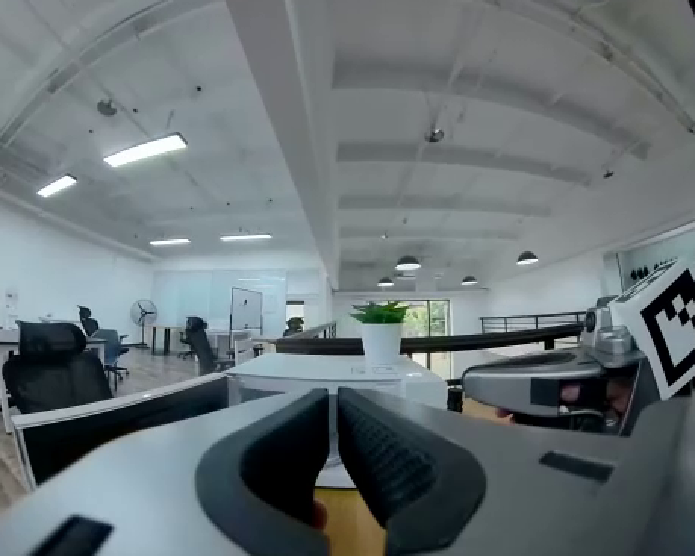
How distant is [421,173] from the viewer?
4.169 metres

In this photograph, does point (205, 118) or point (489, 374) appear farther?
point (205, 118)

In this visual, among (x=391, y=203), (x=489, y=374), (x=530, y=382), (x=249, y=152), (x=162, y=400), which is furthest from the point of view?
(x=391, y=203)

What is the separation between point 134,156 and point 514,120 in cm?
522.3

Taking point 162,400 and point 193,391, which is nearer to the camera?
point 162,400

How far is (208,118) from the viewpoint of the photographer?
2.534 m

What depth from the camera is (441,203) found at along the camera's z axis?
5.122m

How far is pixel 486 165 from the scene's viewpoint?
3724 millimetres

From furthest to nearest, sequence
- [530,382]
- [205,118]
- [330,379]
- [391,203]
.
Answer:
1. [391,203]
2. [205,118]
3. [330,379]
4. [530,382]

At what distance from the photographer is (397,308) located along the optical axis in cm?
56.2

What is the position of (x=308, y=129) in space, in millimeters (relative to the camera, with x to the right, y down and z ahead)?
(-230, -907, 1239)

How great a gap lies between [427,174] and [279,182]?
9.826ft

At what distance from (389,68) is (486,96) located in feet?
4.386

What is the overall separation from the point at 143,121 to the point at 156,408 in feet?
13.458

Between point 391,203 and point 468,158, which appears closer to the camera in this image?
point 468,158

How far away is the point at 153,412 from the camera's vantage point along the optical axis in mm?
232

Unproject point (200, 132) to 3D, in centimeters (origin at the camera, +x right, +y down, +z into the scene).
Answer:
(-219.6, -222.8, 273.5)

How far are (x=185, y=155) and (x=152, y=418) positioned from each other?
4487 millimetres

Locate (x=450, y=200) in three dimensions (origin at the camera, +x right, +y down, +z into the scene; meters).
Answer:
(2.486, -1.852, 5.142)

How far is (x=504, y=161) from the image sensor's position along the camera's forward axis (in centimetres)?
370.4

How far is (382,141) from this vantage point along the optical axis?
344.9cm

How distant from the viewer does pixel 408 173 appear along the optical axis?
4.191m

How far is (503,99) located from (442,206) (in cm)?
293.2
